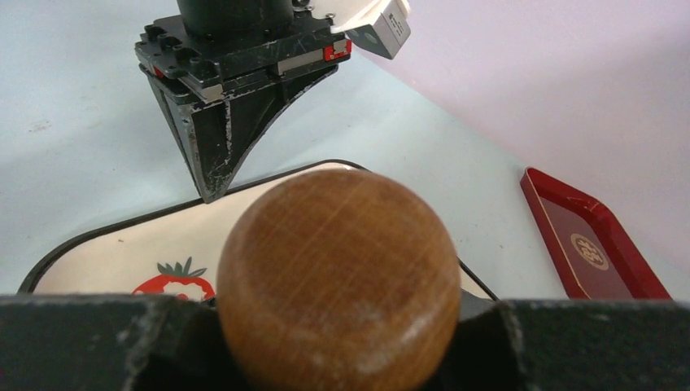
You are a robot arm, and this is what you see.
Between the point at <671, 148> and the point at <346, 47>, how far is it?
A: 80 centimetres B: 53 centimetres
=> B: 53 centimetres
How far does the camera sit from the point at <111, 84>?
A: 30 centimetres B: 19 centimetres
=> A: 30 centimetres
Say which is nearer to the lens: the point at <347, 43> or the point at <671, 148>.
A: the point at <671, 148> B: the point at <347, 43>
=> B: the point at <347, 43>
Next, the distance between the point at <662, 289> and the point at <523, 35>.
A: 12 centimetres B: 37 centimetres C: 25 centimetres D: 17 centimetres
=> B: 37 centimetres
